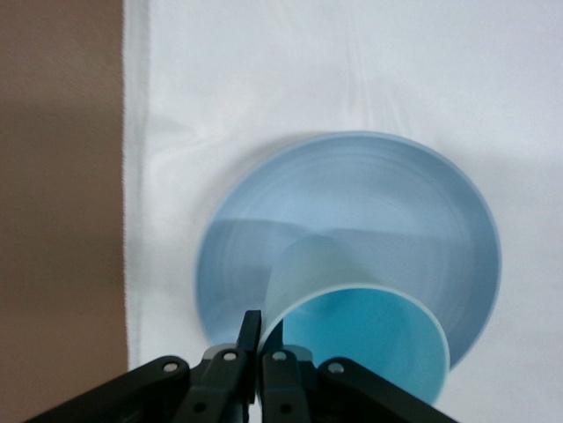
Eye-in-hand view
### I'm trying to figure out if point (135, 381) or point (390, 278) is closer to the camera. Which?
point (135, 381)

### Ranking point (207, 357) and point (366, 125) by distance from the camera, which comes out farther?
point (366, 125)

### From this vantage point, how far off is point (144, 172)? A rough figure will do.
around 22 centimetres

